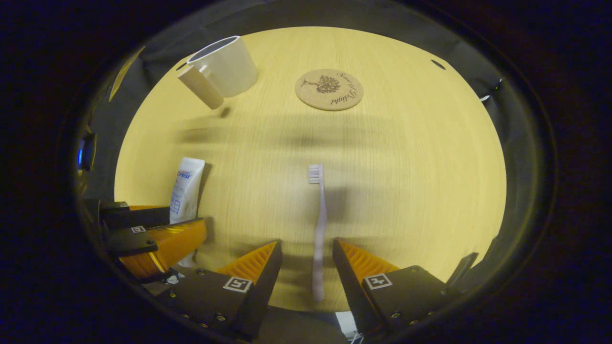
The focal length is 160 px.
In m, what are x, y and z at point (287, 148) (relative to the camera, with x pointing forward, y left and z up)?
(0.161, 0.020, 0.034)

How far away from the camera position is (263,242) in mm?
147

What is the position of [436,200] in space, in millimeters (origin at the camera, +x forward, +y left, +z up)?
(138, -160, -33)

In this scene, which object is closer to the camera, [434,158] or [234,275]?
[234,275]

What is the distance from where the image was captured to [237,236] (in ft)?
0.490

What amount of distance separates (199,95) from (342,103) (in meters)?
0.167

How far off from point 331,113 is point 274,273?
0.196 m

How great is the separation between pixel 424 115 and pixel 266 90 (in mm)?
230

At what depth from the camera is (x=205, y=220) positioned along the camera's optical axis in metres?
0.154

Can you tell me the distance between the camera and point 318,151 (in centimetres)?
15.9

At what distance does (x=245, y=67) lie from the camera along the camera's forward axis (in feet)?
0.467

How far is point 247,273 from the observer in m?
0.080

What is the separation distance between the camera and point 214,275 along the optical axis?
6.3cm

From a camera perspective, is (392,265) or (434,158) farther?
(434,158)

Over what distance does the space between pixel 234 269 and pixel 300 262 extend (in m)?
0.079

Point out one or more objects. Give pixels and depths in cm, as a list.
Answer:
- round cork coaster (329, 89): 16.9 cm
- toothpaste (185, 188): 13.2 cm
- pale toothbrush (319, 224): 14.3 cm

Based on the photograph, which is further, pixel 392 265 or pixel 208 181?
pixel 208 181

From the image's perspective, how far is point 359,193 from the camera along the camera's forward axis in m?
0.149
